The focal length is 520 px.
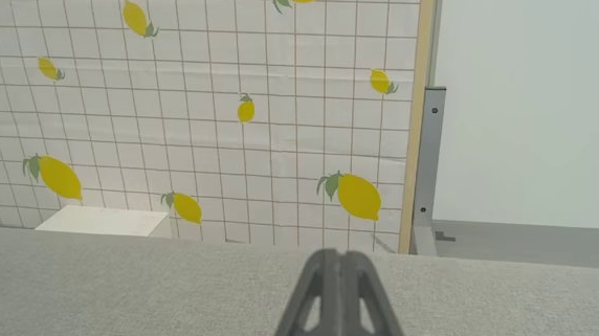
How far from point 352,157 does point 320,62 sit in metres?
0.174

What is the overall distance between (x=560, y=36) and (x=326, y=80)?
451mm

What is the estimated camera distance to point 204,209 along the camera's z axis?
1.019 metres

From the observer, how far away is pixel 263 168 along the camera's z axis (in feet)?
3.171

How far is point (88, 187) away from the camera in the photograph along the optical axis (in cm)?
104.7

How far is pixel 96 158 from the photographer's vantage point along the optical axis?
40.02 inches

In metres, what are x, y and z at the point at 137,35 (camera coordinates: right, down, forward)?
(-0.273, -0.224, 0.916)

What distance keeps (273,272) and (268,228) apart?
594 millimetres

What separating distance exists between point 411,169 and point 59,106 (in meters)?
0.657

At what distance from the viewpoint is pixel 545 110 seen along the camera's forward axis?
100.8 cm

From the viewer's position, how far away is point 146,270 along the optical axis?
421 mm

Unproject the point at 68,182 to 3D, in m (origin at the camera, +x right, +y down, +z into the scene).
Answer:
(-0.457, 0.031, 1.048)

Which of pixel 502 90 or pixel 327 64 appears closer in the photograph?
pixel 327 64

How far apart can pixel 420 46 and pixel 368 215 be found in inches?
12.33

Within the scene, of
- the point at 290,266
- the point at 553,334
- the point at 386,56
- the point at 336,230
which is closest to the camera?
the point at 553,334

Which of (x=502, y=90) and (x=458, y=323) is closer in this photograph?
(x=458, y=323)

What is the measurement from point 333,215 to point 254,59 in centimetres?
31.5

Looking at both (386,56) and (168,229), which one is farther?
(168,229)

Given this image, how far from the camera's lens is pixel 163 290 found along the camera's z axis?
15.32 inches

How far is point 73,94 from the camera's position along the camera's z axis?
3.200 feet

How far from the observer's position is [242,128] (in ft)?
3.102

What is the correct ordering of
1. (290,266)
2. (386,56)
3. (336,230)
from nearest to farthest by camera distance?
(290,266) < (386,56) < (336,230)

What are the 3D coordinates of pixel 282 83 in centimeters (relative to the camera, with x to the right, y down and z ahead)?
(-2.8, -14.2, 90.4)
